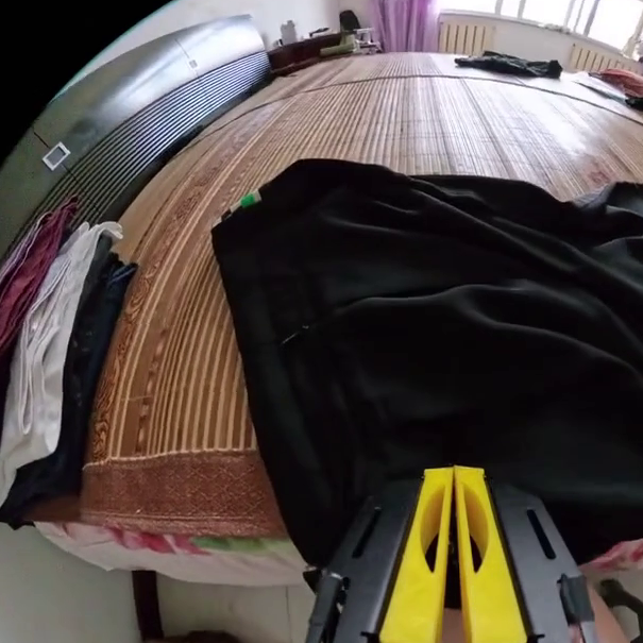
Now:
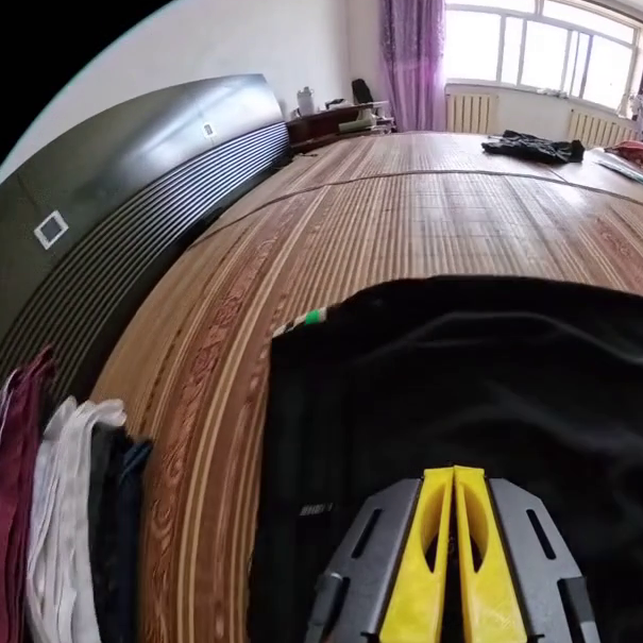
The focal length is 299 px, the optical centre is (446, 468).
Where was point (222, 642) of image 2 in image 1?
[158, 360]
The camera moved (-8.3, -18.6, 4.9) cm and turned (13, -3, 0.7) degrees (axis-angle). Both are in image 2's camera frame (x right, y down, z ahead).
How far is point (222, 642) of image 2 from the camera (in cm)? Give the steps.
In image 1: (158, 360)
Lens distortion: too large to triangulate
Depth by eye ~ 17.0 cm
